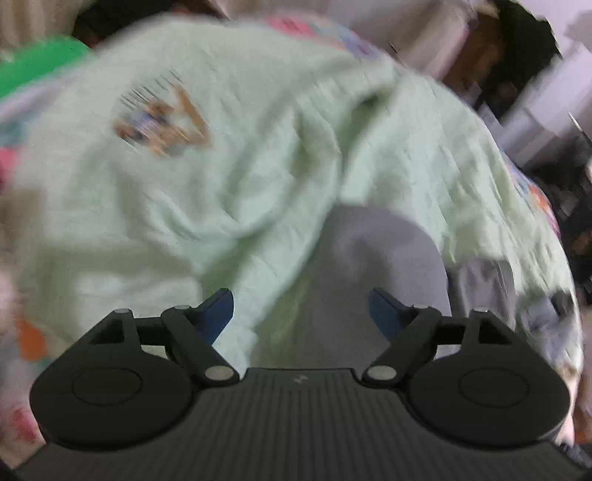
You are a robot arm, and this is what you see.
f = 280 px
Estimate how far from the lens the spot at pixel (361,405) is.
about 5.0 cm
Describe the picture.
A black two-fingered gripper is in front of a rumpled pale green cloth and a crumpled grey cloth, with colourful patterned fabric around the edges.
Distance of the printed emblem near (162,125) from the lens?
about 29.1 cm
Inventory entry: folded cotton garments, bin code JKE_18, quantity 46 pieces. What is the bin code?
The bin code is JKE_18.
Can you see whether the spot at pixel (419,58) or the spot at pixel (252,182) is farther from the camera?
the spot at pixel (419,58)
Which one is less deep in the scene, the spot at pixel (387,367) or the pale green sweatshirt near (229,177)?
the spot at pixel (387,367)
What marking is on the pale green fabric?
It has a small, blurry printed picture in brown, orange and bluish tones.
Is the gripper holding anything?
No, nothing is visibly gripped between its black fingers.
